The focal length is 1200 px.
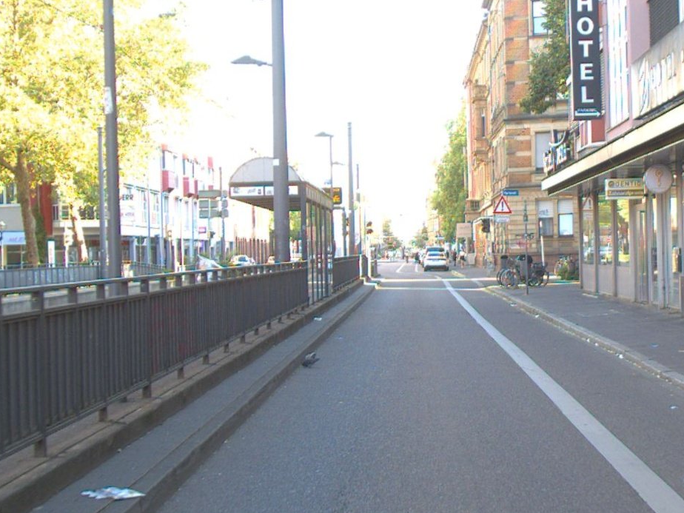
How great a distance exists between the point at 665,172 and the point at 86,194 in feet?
137

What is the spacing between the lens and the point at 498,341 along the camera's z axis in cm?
2001

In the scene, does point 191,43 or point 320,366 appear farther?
point 191,43

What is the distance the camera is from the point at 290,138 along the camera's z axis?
2313 centimetres

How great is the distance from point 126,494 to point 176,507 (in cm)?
46

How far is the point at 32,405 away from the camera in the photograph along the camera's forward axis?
699 cm

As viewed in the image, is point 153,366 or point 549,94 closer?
point 153,366

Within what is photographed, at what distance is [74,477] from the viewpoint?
7.20 metres

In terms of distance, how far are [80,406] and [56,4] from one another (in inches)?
1981

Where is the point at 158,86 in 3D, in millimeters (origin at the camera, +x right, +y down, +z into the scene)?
(-9153, -8143, 60873)

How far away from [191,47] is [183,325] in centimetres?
5258

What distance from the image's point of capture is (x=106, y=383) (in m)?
8.57

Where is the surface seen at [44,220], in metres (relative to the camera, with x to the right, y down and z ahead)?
(-18.16, -2.13, 74.96)

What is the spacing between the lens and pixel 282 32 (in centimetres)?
2299

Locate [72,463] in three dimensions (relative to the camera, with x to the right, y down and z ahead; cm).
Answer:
(-159, 116, 724)

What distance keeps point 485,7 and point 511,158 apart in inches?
594

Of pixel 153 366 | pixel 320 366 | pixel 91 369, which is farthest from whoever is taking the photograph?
pixel 320 366

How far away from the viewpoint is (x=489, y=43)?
7820 centimetres

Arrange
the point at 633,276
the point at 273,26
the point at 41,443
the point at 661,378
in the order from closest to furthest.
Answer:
the point at 41,443, the point at 661,378, the point at 273,26, the point at 633,276

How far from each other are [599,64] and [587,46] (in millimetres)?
4199

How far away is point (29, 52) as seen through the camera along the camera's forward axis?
5734 centimetres

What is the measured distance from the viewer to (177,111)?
203ft

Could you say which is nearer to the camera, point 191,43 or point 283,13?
point 283,13
